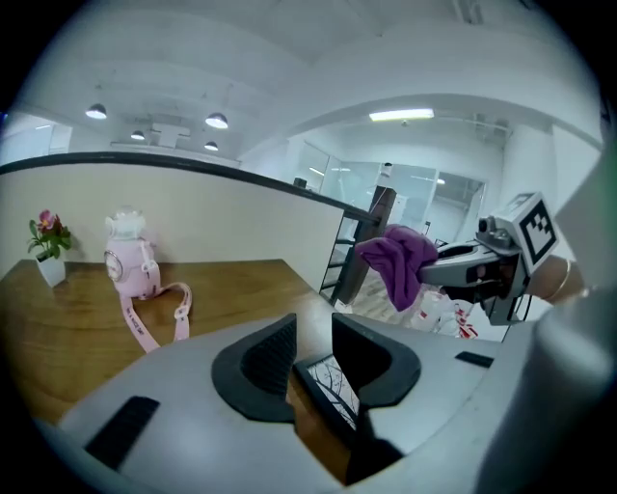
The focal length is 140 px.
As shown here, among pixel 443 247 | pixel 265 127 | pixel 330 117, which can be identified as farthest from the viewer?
pixel 265 127

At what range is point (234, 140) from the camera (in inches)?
153.30

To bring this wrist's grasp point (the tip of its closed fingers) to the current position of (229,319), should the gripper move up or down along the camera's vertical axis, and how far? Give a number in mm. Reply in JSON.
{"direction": "down", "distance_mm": 93}

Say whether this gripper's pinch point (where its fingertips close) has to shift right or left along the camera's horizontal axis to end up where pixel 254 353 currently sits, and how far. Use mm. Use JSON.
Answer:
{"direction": "left", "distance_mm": 37}

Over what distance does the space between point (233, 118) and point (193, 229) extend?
4796 millimetres

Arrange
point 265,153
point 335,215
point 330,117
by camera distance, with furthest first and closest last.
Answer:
1. point 265,153
2. point 330,117
3. point 335,215

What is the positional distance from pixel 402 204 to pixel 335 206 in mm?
2824

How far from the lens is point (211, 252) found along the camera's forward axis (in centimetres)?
38.9

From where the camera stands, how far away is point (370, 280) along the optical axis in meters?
2.591

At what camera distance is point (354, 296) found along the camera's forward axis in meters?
1.373

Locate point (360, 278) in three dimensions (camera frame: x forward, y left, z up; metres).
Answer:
(1.299, -0.452, -0.318)

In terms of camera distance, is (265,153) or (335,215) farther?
(265,153)

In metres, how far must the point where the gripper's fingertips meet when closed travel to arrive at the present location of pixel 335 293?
1.173

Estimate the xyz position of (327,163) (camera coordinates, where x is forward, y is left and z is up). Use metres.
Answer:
(3.614, -0.424, 2.182)

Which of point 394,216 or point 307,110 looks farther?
point 394,216

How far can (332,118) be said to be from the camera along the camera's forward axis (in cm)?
161.5

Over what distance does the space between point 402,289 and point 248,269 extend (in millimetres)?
407

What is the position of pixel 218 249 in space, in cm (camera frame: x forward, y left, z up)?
(40.0, 28.5, -1.6)

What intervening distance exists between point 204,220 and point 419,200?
11.398 feet

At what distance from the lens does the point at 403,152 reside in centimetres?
253.6

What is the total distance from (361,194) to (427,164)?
164.4 centimetres

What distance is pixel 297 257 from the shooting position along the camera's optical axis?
2.011 ft

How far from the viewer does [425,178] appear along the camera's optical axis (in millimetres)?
2406

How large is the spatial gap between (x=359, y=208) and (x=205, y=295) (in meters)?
0.880

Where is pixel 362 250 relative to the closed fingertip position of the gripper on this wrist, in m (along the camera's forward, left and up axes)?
(0.120, -0.075, 0.043)

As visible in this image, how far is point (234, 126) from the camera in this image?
3.409 metres

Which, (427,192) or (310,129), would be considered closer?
(310,129)
